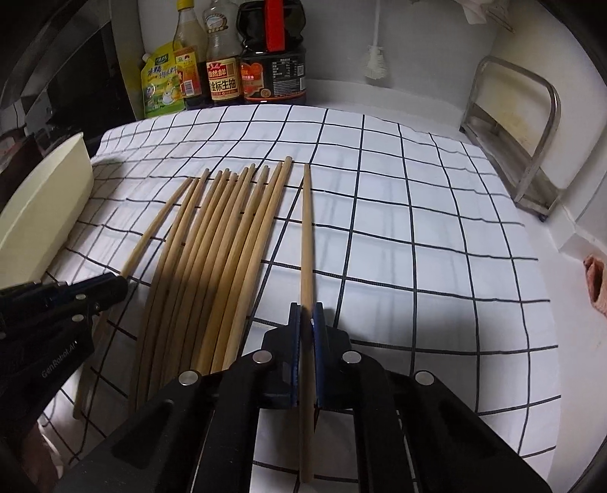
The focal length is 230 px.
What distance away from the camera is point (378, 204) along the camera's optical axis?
18.1cm

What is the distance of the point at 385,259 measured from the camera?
0.494ft

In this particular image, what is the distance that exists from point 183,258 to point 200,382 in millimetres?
109

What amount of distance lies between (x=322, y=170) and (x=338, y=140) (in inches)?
2.26

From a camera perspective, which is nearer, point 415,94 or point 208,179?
point 208,179

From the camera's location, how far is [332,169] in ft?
0.69

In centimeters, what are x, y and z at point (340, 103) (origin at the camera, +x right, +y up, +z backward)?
(6.2, 26.8, -33.6)

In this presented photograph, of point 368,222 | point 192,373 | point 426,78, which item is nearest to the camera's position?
point 192,373

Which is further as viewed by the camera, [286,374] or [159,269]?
[159,269]

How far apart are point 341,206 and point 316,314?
99mm

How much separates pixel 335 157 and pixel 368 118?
0.09 meters

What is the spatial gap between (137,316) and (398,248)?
188 mm

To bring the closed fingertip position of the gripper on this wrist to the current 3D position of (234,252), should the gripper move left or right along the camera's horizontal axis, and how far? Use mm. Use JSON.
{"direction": "left", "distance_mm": 48}

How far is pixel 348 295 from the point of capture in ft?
0.45

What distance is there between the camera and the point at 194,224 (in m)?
0.17

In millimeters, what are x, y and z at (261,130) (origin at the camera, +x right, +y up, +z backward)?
(-53, 157, -253)

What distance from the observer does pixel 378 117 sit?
31.5cm

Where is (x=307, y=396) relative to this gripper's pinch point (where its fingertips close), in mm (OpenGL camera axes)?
(0, -32, 28)

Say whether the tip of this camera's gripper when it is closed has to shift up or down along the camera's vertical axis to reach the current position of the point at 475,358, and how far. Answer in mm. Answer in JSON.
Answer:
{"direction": "down", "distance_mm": 25}

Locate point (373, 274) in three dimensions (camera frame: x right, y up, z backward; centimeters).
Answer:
(4.3, -1.0, -14.5)

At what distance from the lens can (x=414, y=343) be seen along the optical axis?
0.385 feet

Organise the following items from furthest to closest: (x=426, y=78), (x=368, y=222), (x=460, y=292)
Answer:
1. (x=426, y=78)
2. (x=368, y=222)
3. (x=460, y=292)

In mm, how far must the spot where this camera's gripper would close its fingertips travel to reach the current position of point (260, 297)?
32

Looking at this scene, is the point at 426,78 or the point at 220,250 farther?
the point at 426,78

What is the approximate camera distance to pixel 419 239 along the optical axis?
0.16 metres

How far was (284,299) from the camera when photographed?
13.6 centimetres

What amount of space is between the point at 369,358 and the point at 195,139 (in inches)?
12.42
